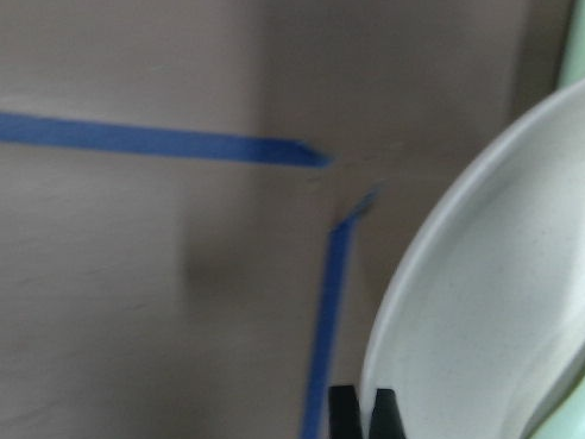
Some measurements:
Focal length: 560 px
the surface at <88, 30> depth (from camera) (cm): 19.8
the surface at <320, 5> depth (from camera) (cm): 21.3
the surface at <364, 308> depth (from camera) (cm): 24.5
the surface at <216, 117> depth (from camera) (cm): 21.3
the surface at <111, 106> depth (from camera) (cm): 20.5
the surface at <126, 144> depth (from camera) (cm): 20.9
